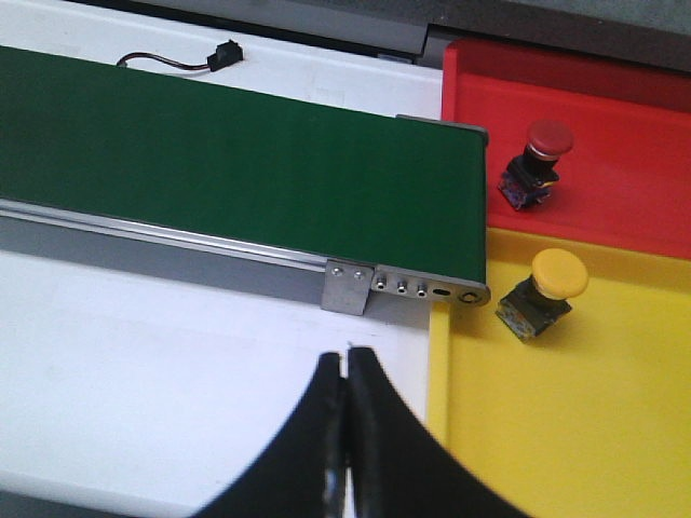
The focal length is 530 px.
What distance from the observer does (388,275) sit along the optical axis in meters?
0.360

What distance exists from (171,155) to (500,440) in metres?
0.311

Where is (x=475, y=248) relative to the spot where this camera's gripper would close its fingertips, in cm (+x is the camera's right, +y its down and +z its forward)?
(9.1, -3.0, 25.9)

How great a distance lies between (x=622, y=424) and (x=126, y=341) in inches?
14.17

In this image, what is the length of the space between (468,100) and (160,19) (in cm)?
35.4

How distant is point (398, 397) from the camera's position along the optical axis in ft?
0.299

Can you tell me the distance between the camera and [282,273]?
1.417 feet

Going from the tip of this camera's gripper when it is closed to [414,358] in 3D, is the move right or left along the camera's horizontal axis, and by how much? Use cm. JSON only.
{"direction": "right", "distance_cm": 5.1}

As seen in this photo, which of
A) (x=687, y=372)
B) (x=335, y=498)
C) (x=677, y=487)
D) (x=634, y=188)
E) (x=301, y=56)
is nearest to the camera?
(x=335, y=498)

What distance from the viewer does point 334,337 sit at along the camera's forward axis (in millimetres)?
404

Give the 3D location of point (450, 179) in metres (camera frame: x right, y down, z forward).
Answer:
(0.084, -0.052, 0.409)

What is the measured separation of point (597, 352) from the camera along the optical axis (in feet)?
1.356

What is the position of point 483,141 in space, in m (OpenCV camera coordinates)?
(0.116, -0.086, 0.438)

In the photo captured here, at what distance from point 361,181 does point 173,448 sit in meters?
0.225

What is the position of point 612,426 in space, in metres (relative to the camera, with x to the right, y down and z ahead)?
(0.192, 0.128, 0.381)

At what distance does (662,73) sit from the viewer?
55.9cm

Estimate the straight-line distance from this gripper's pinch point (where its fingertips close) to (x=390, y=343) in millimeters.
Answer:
294

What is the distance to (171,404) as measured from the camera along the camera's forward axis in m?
0.365

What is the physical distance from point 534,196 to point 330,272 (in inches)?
8.38

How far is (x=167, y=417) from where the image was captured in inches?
14.16

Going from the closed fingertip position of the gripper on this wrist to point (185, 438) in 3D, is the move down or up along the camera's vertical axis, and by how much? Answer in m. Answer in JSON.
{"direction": "down", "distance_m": 0.095}

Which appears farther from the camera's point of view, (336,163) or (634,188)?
(634,188)

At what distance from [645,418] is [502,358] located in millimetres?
106

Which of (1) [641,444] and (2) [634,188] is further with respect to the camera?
(2) [634,188]

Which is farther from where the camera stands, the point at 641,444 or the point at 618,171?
the point at 618,171

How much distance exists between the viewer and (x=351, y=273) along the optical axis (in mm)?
367

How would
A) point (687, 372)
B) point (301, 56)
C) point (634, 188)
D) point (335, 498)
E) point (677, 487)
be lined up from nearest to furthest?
1. point (335, 498)
2. point (677, 487)
3. point (687, 372)
4. point (634, 188)
5. point (301, 56)
